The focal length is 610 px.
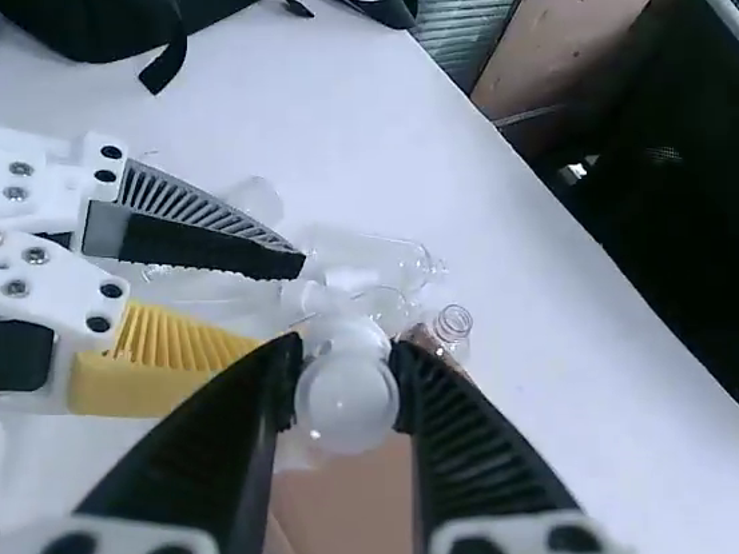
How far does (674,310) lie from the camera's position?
2.079 feet

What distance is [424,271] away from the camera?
48.4 cm

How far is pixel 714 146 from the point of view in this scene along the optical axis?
545 mm

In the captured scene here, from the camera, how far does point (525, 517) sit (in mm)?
82

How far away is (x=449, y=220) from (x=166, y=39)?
0.295 m

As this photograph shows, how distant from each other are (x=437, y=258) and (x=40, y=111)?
32.9 cm

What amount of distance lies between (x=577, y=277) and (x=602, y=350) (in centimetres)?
7.1

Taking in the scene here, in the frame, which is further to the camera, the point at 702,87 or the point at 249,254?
the point at 702,87

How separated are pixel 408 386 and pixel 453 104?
0.543 meters

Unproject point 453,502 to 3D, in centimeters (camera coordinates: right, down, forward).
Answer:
(1.2, 3.1, 8.6)

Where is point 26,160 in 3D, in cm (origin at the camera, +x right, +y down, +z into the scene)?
(-9.5, -3.2, 16.5)

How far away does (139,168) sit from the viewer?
0.628ft

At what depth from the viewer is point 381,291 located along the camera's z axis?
460 mm

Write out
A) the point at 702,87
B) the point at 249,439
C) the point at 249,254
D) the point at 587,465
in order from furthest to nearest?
the point at 702,87 > the point at 587,465 > the point at 249,254 > the point at 249,439

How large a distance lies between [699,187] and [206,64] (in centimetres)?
46.6

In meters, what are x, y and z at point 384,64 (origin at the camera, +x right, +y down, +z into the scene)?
(0.015, -0.221, 0.624)

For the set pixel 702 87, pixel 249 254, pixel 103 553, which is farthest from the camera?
pixel 702 87

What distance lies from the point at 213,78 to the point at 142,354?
1.429ft

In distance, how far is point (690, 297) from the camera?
24.08 inches

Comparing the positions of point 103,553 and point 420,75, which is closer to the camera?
point 103,553

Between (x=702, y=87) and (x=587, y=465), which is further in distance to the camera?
(x=702, y=87)

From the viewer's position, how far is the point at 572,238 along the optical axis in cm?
55.9

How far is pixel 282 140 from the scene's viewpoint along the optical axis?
518 millimetres
